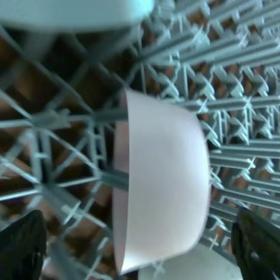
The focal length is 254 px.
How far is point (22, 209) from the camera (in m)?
0.20
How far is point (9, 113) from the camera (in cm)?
19.6
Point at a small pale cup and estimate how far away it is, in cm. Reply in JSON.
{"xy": [161, 180], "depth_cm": 13.1}
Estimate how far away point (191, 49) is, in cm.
27.8
